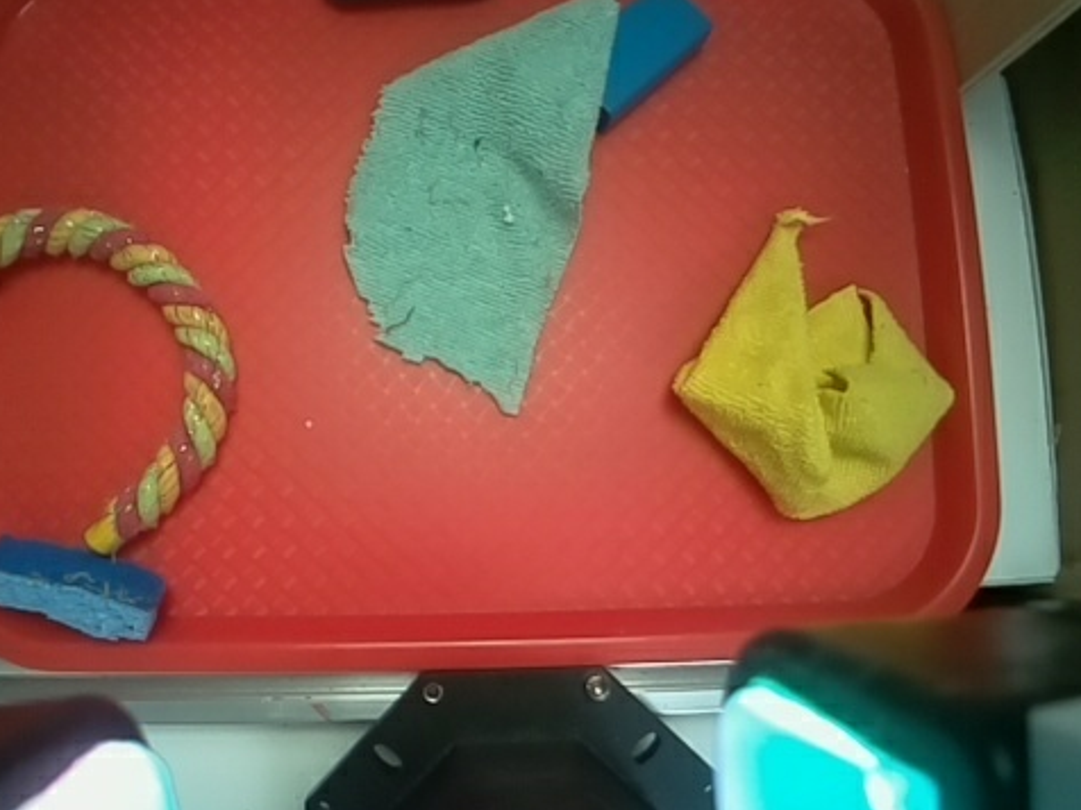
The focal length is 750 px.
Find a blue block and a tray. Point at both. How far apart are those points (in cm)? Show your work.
Blue block: at (657, 41), depth ≈ 28.3 cm
Tray: at (337, 493), depth ≈ 28.0 cm
Offset across the image ≈ 21.4 cm
Depth offset = 28.3 − 28.0 = 0.3 cm
Total distance = √(offset across the image² + depth offset²) = √(21.4² + 0.3²) = 21.4 cm
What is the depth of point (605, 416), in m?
0.283
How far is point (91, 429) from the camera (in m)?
0.281
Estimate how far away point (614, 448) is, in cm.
28.3
